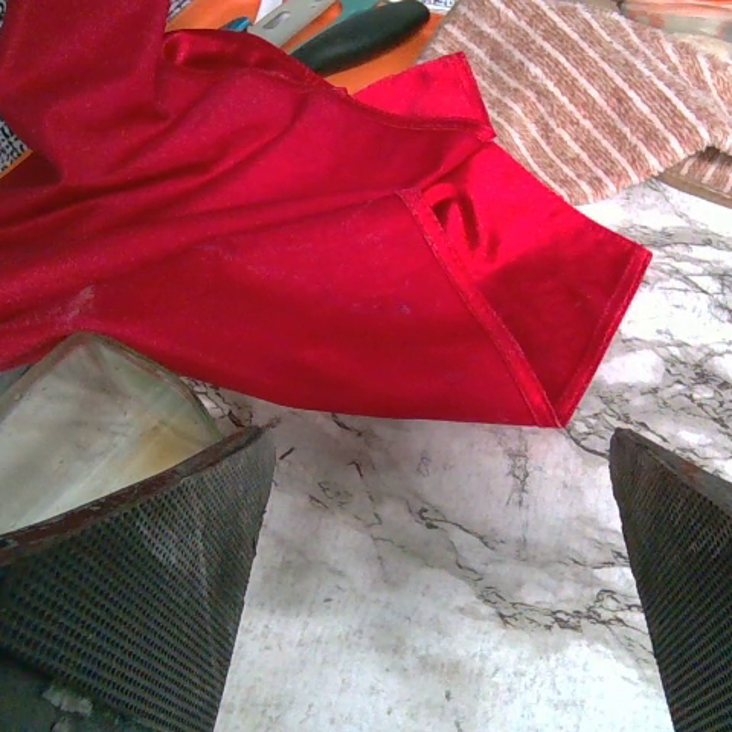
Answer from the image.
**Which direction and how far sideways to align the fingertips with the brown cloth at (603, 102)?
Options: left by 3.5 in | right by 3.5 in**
right by 3.5 in

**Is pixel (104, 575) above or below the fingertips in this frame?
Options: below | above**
below

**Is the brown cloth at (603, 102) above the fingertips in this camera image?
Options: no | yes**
yes

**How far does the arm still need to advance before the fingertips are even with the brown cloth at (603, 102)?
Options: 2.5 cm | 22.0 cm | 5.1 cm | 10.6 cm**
22.0 cm

